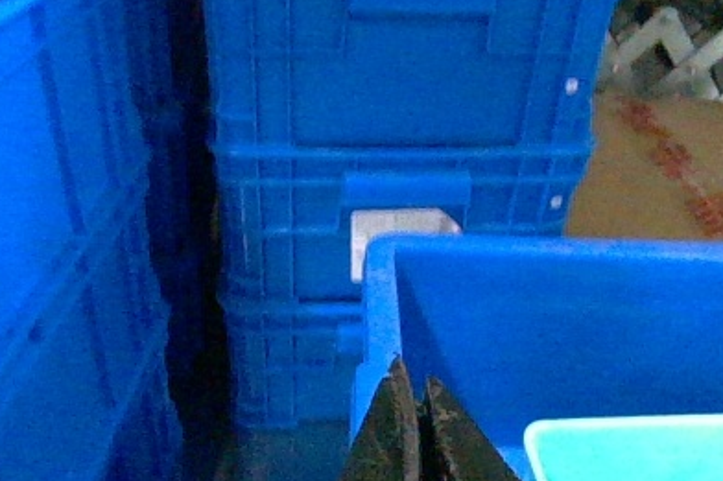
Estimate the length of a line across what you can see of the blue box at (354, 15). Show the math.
Actual span ≈ 29.7 cm
Edges: (205, 5), (605, 33)
Apparent span = √((605 - 205)² + (33 - 5)²) = 401 px
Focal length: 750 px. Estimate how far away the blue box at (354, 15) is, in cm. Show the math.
Depth = focal length × actual span / apparent span = 750 × 29.7 / 401 = 55.5 cm
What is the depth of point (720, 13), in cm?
104.1
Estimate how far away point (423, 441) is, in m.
0.091
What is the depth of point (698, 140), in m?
0.945
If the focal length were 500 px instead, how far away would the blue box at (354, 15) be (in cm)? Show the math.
Depth = focal length × actual span / apparent span = 500 × 29.7 / 401 = 37.0 cm
